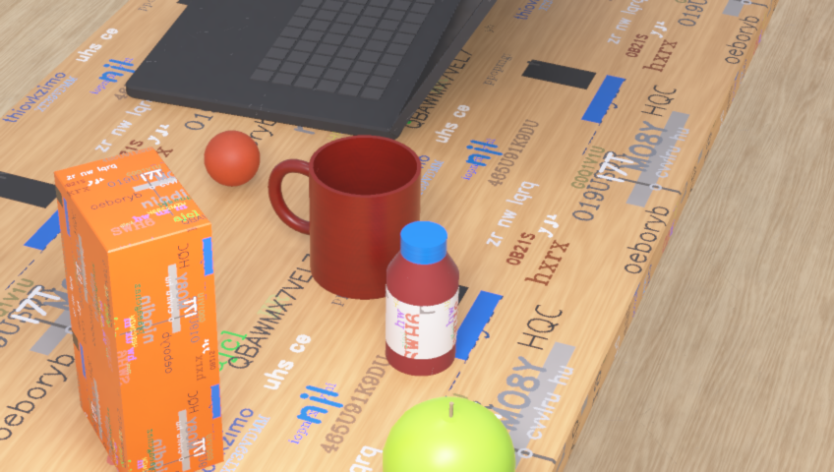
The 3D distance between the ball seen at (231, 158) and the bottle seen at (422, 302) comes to 0.25 metres.
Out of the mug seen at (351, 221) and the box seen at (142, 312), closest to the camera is the box.
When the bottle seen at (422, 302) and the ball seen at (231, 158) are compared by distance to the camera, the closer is the bottle.
